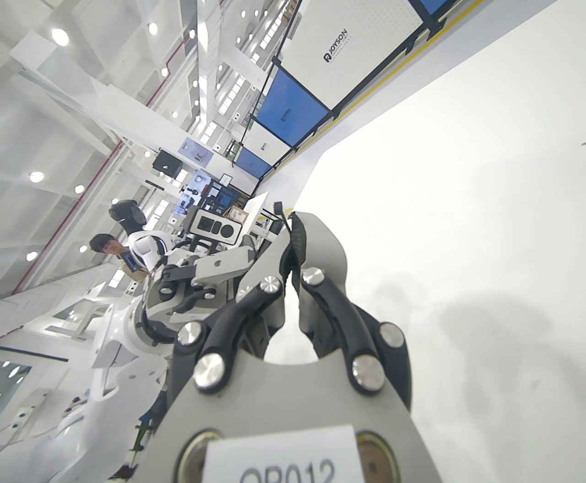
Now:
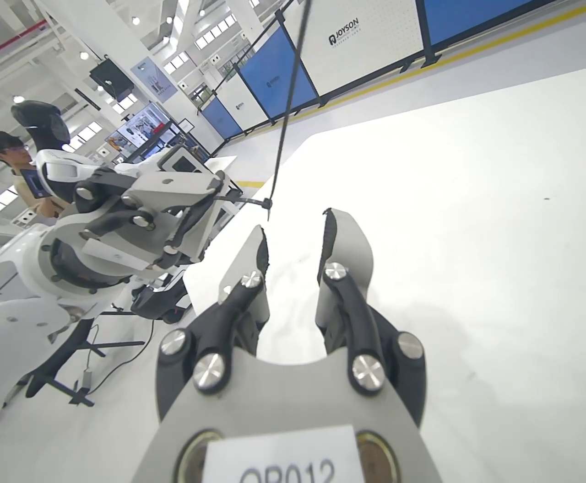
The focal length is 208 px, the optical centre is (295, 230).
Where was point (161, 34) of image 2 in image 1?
[193, 115]
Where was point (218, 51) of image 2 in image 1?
[237, 110]
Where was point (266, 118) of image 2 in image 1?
[288, 147]
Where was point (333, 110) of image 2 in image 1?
[348, 116]
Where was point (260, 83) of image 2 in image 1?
[275, 121]
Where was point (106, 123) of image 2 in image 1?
[170, 197]
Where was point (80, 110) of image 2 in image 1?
[152, 194]
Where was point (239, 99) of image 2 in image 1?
[262, 140]
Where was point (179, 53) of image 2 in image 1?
[209, 124]
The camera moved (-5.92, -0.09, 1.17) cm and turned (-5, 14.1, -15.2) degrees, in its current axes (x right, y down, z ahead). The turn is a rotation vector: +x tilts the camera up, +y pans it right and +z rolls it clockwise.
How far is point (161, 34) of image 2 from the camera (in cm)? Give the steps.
In image 1: (193, 115)
Lens distortion: small
Without the rotation = (193, 115) rotated by (5, -14.1, 15.2) degrees = (157, 33)
Disparity in x = 157 - 161 = -4 px, too small to triangulate
Estimated depth ≈ 446.1 cm
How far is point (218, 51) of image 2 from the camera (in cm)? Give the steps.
In image 1: (237, 110)
Lens distortion: small
Without the rotation = (237, 110) rotated by (5, -14.1, 15.2) degrees = (215, 52)
Disparity in x = 215 - 218 = -3 px, too small to triangulate
Estimated depth ≈ 473.7 cm
